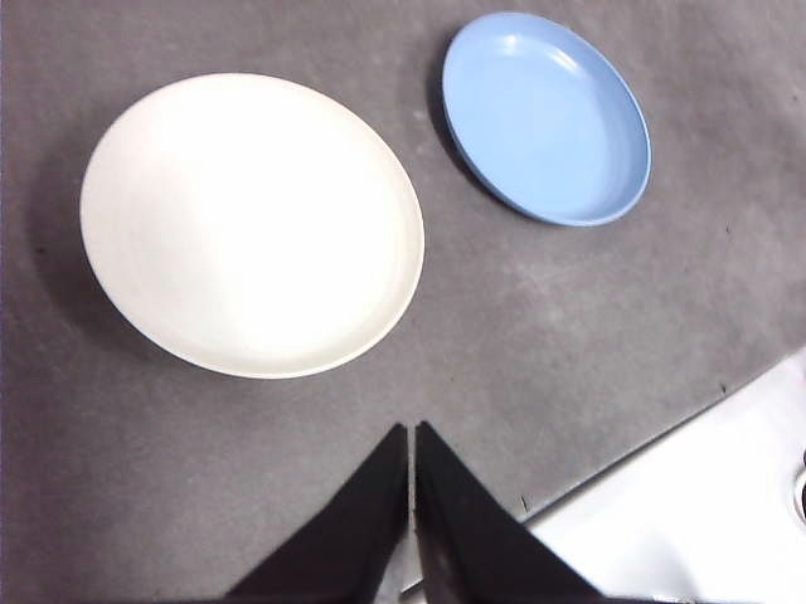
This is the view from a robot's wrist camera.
To slide the blue plate at x=545, y=117 away from the centre of the photo, which side of it should I push, right or left?
Left
Should a planner that only sees the left half of the picture be able to grasp the blue plate at x=545, y=117?
No
Would you be wrong to say the white plate at x=249, y=225 is in neither the centre nor the left of the picture?
Yes
